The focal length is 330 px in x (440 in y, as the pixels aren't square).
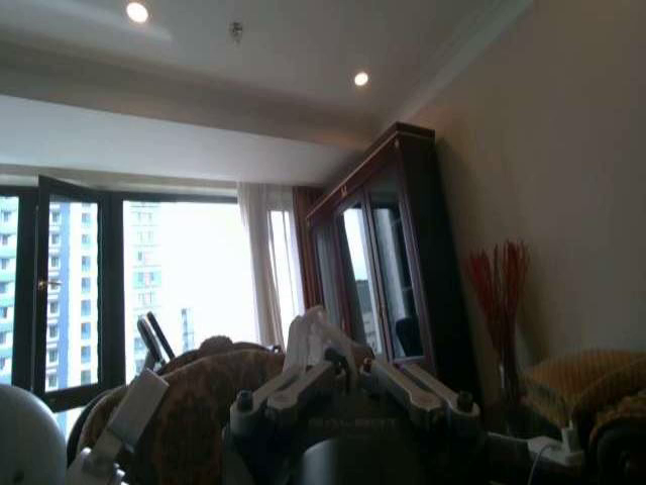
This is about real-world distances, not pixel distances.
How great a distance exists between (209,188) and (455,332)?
2.741 m

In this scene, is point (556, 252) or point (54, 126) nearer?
point (556, 252)

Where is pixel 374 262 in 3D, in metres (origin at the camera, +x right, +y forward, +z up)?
(0.413, 2.832, -0.087)

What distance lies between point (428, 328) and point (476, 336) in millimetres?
413

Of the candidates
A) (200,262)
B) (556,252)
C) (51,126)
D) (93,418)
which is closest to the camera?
(93,418)

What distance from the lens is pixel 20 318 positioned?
2576 millimetres

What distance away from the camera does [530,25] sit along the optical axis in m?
2.096

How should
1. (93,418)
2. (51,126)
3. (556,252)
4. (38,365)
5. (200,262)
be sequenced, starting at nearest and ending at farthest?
(93,418) → (556,252) → (51,126) → (38,365) → (200,262)

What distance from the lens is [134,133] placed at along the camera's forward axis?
2.425 meters

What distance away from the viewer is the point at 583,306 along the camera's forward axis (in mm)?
1818

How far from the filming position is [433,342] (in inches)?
87.89

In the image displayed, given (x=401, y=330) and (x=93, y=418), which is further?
(x=401, y=330)

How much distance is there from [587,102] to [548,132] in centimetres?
21.6

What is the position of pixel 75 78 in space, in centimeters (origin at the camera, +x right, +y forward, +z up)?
(-163.0, 210.5, 82.6)

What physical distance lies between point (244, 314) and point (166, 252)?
940mm

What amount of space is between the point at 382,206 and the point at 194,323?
6.782 ft

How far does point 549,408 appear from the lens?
1.497 metres

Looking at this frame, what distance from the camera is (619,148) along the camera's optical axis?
1698mm

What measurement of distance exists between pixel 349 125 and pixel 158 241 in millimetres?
2139

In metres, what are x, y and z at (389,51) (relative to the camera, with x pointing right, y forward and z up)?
(0.485, 2.558, 1.157)

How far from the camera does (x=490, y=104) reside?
7.633 feet

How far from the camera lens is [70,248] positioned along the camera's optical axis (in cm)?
292.7

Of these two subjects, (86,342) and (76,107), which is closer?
(76,107)
